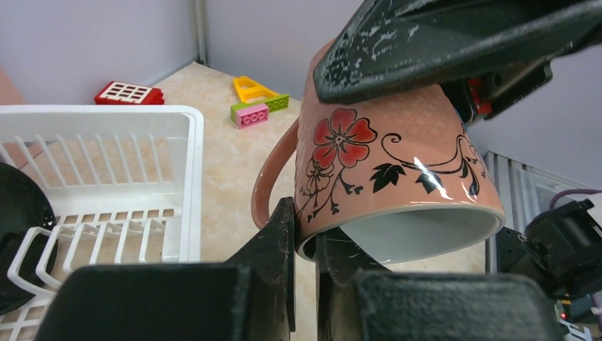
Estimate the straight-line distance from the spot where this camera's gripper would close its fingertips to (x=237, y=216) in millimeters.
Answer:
325

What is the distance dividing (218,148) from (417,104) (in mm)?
481

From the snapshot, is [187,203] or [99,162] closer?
[187,203]

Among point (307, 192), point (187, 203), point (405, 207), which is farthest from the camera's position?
point (187, 203)

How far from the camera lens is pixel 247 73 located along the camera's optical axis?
0.792 metres

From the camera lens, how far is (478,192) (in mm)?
100

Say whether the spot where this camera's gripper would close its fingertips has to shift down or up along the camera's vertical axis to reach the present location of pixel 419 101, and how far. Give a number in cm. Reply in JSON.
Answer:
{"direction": "up", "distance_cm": 4.4}

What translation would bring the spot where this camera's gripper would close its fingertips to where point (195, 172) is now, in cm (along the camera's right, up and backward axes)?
(-11.1, 1.7, -15.9)

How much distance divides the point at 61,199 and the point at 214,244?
21.5cm

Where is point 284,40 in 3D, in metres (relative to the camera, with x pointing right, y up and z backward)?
(-0.050, 0.295, -0.693)

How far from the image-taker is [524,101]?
577 millimetres

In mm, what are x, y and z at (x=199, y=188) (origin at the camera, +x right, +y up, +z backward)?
(-103, -17, -295)

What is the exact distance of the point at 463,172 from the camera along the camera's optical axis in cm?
10.1

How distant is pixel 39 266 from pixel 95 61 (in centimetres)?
40.1

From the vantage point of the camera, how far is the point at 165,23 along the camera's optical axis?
26.13 inches

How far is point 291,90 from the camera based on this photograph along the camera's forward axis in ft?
2.525

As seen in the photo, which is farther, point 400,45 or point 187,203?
point 187,203

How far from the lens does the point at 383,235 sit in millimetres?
157

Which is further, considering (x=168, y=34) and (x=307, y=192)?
(x=168, y=34)

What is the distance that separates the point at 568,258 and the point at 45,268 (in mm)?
550

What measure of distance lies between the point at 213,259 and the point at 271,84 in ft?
1.668

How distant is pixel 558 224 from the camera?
345 mm

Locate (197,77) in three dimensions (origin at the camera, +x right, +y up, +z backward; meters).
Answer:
(-0.250, 0.215, -0.704)

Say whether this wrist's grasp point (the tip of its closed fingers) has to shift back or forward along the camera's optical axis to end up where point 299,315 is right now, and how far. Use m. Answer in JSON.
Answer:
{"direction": "forward", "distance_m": 0.218}

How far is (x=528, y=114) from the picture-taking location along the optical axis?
587 mm

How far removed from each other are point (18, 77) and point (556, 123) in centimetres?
91.7

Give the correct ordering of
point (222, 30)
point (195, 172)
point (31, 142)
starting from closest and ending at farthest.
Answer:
1. point (195, 172)
2. point (31, 142)
3. point (222, 30)
